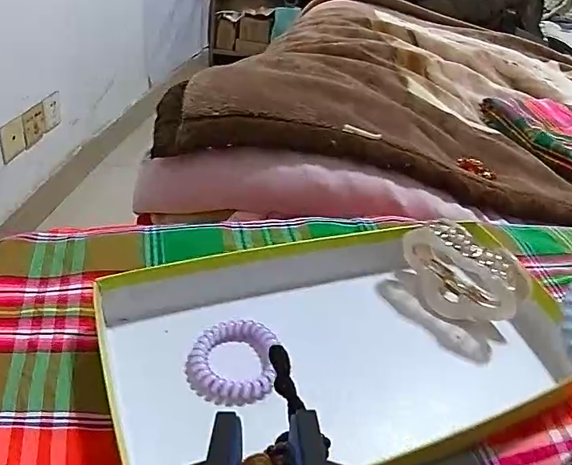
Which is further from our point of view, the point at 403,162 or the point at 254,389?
the point at 403,162

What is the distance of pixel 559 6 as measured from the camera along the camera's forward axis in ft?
6.909

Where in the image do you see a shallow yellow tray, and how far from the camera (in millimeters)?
[471, 445], 232 millimeters

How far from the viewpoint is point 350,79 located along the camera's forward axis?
638mm

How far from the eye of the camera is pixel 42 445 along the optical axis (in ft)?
0.674

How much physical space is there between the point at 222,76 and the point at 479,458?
0.475 m

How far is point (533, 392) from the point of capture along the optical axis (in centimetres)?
26.9

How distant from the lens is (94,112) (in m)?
1.385

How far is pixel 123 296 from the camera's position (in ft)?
0.911

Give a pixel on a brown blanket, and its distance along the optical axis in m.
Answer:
[349, 91], 0.587 m

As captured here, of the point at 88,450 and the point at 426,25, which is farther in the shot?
the point at 426,25

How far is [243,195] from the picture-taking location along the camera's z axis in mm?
503

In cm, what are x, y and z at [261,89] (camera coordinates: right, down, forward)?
(-2.6, -16.1, 54.1)

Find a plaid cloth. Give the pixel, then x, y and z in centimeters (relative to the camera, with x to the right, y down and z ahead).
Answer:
(14, 428), at (-13.8, 9.6, 21.0)

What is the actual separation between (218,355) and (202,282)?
0.049 meters

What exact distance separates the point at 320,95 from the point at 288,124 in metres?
0.081

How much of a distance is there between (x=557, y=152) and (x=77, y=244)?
674mm

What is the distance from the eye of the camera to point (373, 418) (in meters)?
0.245

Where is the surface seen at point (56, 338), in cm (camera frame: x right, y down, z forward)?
(-13.5, 6.0, 26.4)

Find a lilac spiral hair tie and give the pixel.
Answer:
[233,360]
